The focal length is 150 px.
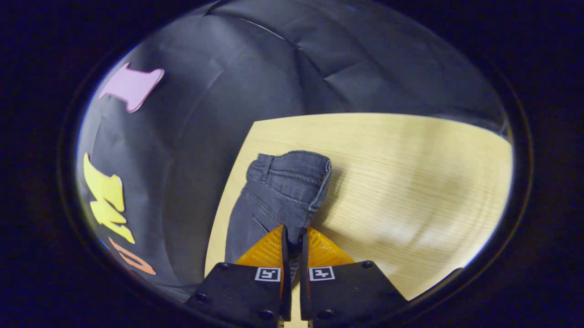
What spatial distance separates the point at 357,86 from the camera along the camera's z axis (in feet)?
1.83

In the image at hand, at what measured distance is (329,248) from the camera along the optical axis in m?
0.09

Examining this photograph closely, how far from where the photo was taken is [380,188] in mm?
116

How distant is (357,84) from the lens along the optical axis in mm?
551

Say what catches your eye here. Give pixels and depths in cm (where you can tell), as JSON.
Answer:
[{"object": "wooden table", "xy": [410, 168], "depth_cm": 9.8}, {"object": "dark grey jeans", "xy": [285, 182]}, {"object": "black cloth wall", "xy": [191, 136], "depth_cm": 34.7}]

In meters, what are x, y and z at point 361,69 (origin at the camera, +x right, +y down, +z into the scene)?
(0.318, -0.518, 0.477)

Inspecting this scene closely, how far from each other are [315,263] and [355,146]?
0.13m

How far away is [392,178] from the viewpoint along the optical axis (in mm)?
109

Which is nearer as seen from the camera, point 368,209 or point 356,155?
point 368,209

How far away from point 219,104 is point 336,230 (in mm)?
488

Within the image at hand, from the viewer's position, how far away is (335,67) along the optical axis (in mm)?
505

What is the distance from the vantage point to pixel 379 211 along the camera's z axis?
4.32 inches

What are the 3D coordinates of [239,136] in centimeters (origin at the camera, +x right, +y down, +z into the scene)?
(-18.1, -12.0, 46.3)

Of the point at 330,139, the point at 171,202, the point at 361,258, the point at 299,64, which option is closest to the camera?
the point at 361,258

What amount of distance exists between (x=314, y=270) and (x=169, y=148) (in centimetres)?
45.0

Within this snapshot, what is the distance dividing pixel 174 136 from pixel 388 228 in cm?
49.4

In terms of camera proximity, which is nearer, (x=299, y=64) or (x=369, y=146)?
(x=369, y=146)

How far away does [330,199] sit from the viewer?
15.2 centimetres
